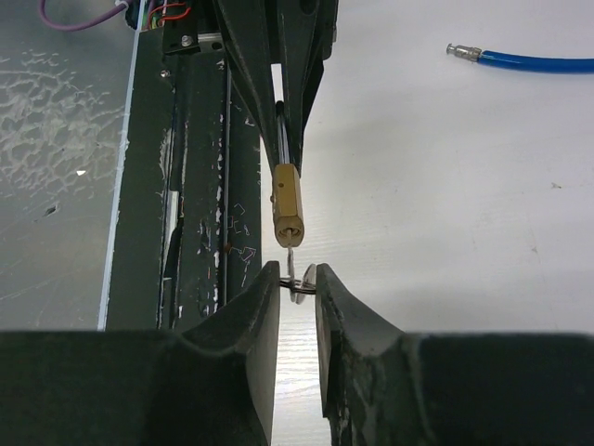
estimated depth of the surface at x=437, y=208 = 13 in
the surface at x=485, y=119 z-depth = 13 in
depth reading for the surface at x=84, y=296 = 15 in
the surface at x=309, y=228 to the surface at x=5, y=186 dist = 15 in
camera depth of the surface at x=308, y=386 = 12 in
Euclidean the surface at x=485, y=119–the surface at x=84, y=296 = 17 in
